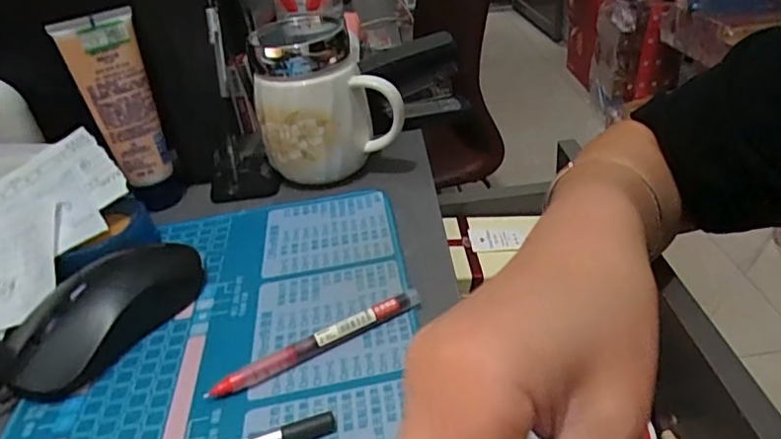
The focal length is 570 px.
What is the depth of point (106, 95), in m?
0.403
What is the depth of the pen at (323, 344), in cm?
30.6
